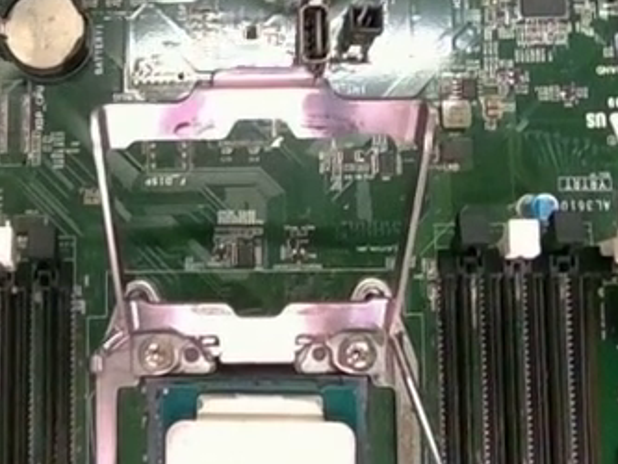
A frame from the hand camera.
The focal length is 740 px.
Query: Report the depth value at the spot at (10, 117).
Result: Maybe 6.9 inches.
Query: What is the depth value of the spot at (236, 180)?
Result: 7.1 inches.
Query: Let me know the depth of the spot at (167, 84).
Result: 7.1 inches.
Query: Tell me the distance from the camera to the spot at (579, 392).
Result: Its depth is about 7.0 inches.
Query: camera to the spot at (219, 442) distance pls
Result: 6.5 inches, roughly.
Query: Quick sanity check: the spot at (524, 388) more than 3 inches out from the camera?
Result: yes
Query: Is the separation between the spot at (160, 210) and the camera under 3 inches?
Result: no
